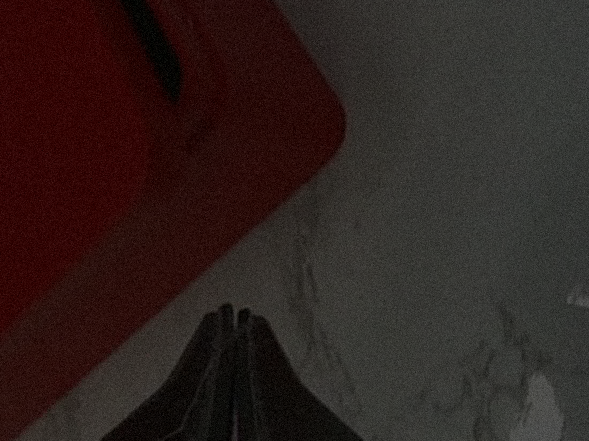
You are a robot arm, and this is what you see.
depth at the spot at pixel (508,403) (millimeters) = 204
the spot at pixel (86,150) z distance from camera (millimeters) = 186
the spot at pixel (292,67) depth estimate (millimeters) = 223
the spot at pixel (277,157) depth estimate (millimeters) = 216
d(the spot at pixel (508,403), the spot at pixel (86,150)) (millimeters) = 116
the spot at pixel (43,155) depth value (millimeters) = 195
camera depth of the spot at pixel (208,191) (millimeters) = 211
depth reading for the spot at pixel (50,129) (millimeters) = 194
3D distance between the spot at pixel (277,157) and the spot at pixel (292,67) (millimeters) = 26
